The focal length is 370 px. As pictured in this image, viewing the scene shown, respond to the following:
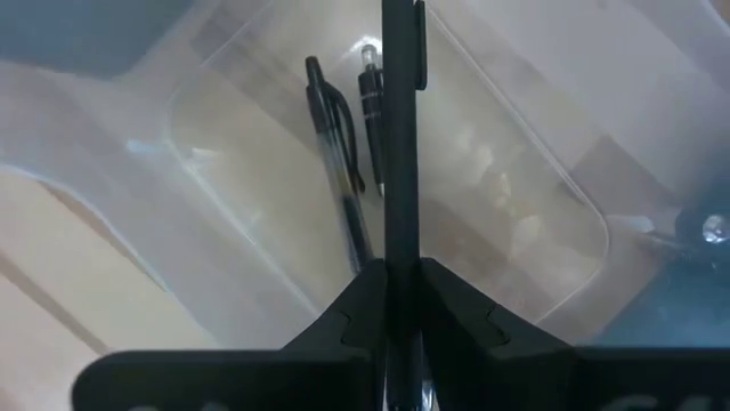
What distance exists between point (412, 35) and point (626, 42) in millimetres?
106

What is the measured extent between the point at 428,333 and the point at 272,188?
0.313ft

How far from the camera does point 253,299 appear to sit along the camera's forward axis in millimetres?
162

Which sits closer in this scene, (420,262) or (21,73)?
(420,262)

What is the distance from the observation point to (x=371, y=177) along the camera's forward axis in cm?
15.6

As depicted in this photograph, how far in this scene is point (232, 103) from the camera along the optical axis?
0.156 metres

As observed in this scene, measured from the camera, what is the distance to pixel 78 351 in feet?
0.552

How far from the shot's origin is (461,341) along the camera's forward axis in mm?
69

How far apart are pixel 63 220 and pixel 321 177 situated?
4.63 inches

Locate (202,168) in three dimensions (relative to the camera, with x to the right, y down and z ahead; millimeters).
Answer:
(-70, -16, 159)

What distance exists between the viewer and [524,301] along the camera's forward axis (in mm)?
157

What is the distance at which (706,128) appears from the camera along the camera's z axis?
149mm

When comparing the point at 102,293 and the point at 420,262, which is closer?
the point at 420,262

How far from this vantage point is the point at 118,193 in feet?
0.529

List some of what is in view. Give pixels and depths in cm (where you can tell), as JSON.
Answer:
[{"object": "black pen", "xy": [397, 126], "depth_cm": 9.9}, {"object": "clear plastic bin", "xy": [548, 195]}]

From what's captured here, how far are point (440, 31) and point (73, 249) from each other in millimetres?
186

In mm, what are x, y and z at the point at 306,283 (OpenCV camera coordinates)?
(-26, 33, 159)

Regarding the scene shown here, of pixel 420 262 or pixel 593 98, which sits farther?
pixel 593 98
